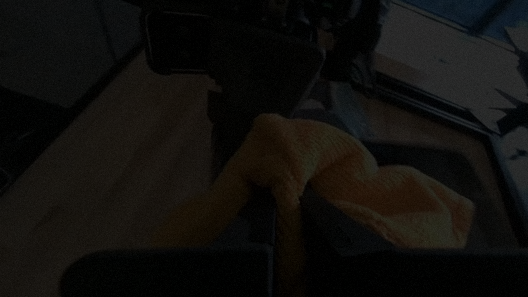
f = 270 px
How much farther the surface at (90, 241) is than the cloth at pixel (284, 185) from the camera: 8.0 inches.
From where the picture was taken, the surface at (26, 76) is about 14.4 inches away.
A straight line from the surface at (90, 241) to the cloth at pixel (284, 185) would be 11.7 inches long.
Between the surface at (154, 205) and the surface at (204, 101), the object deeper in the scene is the surface at (204, 101).
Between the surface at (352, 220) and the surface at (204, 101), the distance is 15.2 inches.
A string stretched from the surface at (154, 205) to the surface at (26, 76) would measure 10.4 inches.
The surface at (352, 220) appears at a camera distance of 2.8 inches.
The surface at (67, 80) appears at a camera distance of 14.9 inches.
